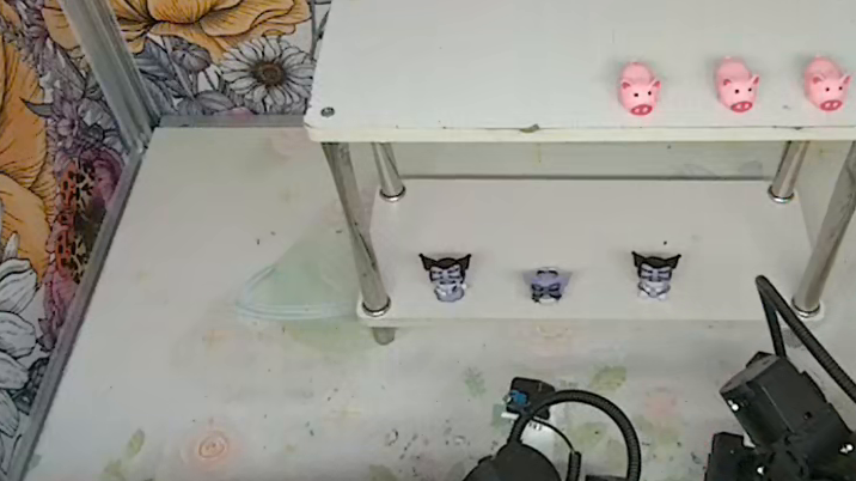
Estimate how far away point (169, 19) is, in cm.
113.4
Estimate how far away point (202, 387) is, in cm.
97.6
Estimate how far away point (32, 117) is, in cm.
100.8
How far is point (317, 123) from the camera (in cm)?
74.5
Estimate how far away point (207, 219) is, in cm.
112.1
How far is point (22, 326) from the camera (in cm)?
98.3
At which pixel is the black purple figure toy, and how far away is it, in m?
(654, 274), 0.942 m
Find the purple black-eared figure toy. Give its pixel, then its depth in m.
(448, 284), 0.942 m
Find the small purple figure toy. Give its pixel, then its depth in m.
(545, 287), 0.940 m
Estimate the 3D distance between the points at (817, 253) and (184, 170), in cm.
79.0
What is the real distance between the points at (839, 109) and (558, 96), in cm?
23.4
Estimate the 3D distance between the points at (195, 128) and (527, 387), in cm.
72.5
